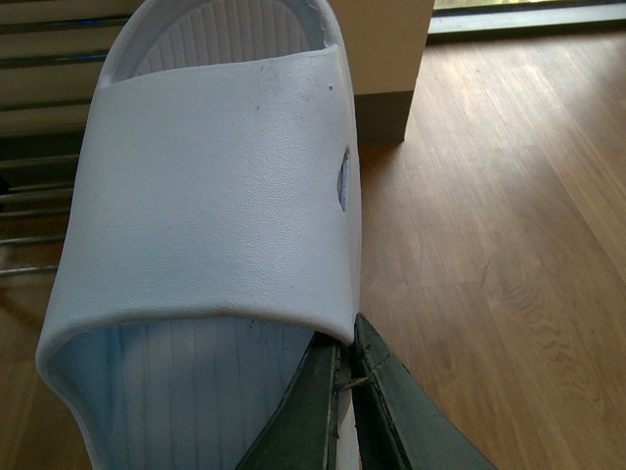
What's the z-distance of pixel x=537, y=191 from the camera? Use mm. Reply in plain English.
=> In camera coordinates, pixel x=537, y=191 has a depth of 663 mm.
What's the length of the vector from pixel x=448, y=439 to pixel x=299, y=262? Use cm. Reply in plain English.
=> Going straight from pixel x=448, y=439 to pixel x=299, y=262 covers 4.1 cm.
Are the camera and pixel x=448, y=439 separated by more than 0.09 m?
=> No.
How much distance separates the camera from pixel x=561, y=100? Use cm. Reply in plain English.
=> Relative to the camera, pixel x=561, y=100 sits at a depth of 79.5 cm.
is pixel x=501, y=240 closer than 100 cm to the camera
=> Yes.
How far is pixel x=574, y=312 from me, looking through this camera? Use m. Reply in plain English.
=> In camera coordinates, pixel x=574, y=312 has a depth of 0.546 m.
